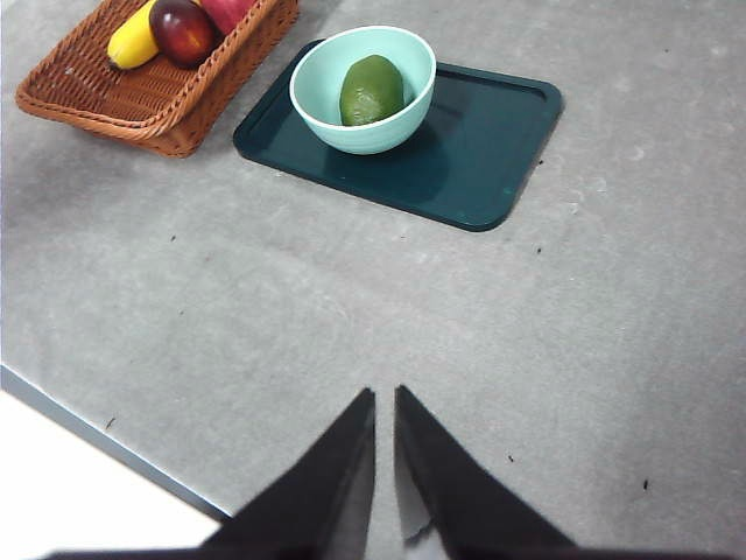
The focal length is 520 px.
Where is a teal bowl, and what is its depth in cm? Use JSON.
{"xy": [317, 78], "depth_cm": 45.6}
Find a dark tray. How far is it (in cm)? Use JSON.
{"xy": [462, 168], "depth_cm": 43.7}
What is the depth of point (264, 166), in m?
0.481
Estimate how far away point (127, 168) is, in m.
0.506
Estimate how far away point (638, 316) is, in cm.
35.1
